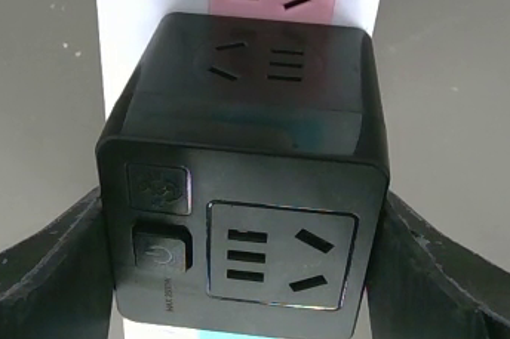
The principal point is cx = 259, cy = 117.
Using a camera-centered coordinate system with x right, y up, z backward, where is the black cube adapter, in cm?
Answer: -0.3, -0.6, -10.9
